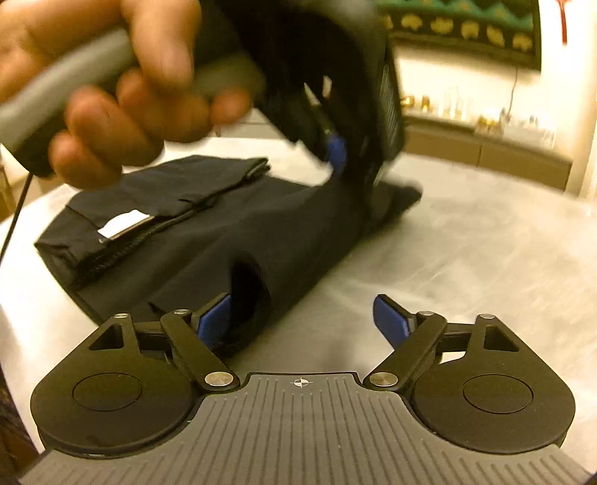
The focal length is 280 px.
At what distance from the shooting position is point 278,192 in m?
0.35

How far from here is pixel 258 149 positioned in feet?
1.92

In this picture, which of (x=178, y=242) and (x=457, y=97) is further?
(x=457, y=97)

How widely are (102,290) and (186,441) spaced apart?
22.9cm

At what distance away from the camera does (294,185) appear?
374mm

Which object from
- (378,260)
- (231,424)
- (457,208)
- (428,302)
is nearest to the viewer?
(231,424)

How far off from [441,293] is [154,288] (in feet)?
0.78

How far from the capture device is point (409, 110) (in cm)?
140.2

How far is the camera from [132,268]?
0.23 meters

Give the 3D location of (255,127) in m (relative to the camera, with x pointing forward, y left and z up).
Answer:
(1.687, 0.316, 0.719)

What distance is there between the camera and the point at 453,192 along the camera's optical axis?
0.38m

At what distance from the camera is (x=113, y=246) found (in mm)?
231

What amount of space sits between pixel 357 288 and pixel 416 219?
5.60 inches

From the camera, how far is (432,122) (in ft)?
3.98

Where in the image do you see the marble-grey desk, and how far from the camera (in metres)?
(466, 254), 0.247 metres

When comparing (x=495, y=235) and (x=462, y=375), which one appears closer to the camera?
(x=462, y=375)

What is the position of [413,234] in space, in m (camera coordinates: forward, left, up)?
(0.280, -0.114, 0.005)

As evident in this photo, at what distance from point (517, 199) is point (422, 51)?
1414 millimetres
